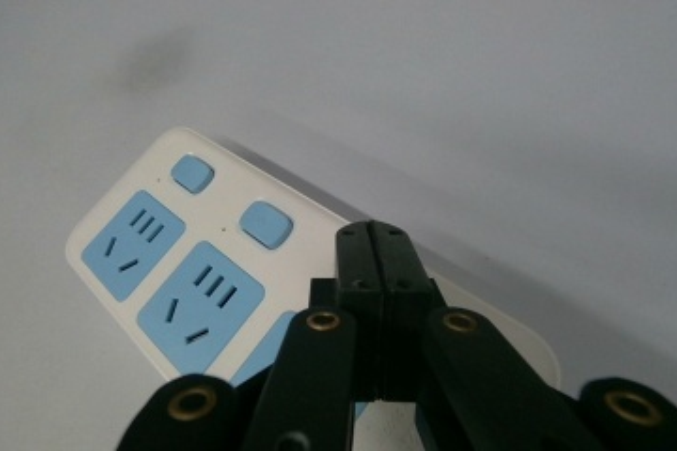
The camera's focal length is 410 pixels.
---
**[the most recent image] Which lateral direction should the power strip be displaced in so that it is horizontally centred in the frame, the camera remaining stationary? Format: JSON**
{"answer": "right"}

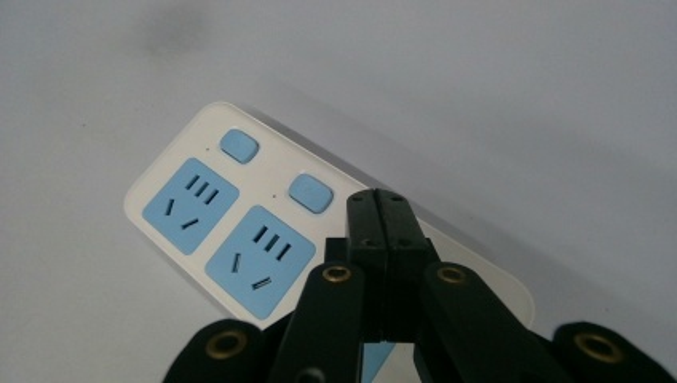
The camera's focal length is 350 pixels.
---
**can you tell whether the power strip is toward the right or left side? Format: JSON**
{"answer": "left"}

